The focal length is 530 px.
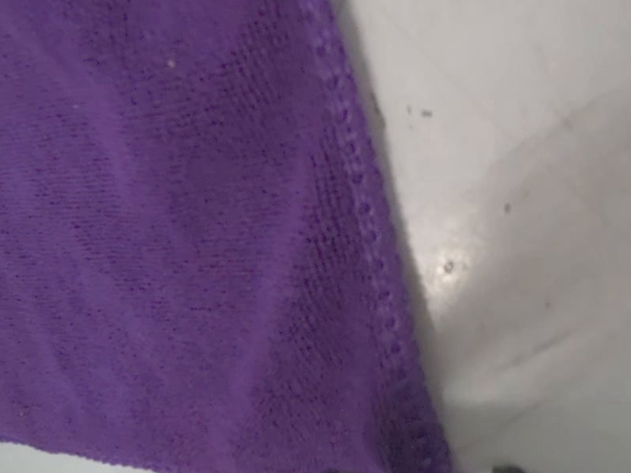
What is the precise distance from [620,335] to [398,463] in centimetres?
4.9

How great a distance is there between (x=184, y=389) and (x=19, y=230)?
0.180ft

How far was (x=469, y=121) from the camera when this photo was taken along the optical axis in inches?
2.83

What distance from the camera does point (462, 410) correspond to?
0.307ft

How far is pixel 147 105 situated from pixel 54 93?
27mm

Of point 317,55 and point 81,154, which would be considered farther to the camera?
point 81,154

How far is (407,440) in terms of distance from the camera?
99 millimetres

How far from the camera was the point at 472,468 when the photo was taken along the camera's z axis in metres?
0.098

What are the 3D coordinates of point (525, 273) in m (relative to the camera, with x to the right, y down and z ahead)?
(0.032, 0.005, 0.076)

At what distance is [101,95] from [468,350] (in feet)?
0.261

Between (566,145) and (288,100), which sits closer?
(566,145)

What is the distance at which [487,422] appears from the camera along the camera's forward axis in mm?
91

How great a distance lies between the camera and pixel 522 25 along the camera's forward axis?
0.062 meters

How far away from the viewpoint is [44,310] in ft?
0.511

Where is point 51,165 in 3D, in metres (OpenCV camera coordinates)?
(-0.054, -0.015, 0.129)

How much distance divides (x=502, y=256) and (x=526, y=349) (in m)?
0.015

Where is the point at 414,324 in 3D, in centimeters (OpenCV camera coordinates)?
(1.8, 1.4, 9.2)

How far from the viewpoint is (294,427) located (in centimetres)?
11.5

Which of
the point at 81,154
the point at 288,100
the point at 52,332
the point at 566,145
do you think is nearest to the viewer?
the point at 566,145

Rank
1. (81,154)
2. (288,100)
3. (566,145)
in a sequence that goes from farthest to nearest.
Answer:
(81,154) → (288,100) → (566,145)

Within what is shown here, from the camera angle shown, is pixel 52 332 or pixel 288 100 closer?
pixel 288 100

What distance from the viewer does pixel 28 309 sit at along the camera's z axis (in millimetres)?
160

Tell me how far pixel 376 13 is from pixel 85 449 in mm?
153
